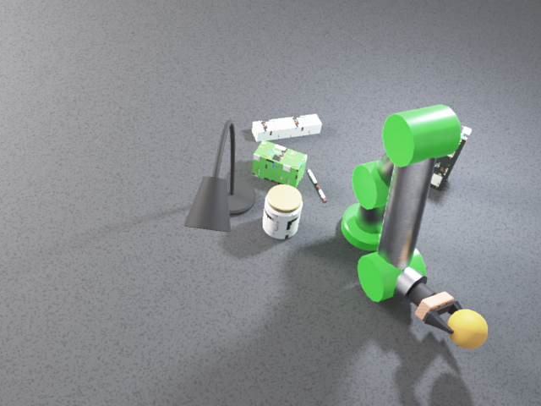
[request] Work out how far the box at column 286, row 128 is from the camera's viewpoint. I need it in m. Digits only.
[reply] 1.46
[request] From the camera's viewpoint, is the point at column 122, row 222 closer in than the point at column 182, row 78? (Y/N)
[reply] Y.
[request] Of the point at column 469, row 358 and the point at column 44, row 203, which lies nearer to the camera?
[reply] point at column 469, row 358
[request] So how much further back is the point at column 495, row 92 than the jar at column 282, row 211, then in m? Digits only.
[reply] 0.61
